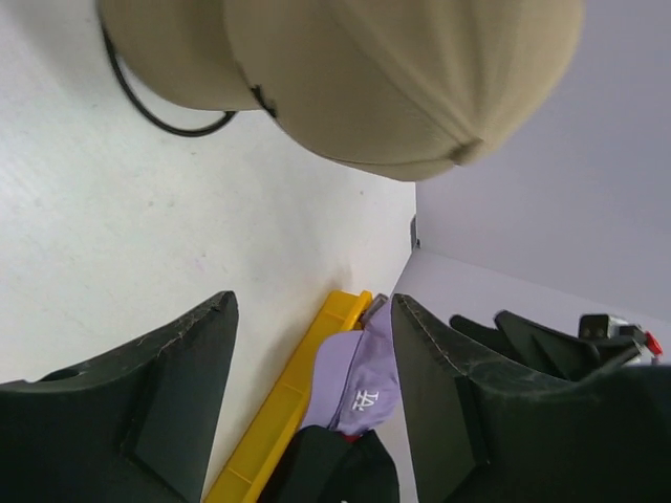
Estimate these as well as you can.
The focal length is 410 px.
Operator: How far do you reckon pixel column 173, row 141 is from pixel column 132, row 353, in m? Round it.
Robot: It comes to 0.26 metres.
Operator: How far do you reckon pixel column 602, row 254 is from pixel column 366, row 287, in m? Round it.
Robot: It comes to 0.49 metres.
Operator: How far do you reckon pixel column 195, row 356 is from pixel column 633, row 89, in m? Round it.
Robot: It comes to 0.72 metres.
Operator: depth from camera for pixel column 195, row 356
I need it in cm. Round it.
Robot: 11 centimetres.
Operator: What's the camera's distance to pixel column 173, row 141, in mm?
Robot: About 317 millimetres.
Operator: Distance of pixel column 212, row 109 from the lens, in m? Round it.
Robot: I'd say 0.31 metres.
